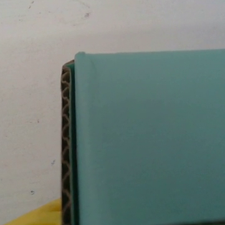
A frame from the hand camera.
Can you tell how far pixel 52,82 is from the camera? 14.4 cm
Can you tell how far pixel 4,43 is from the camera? 14.9 cm
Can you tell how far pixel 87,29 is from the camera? 15.7 cm
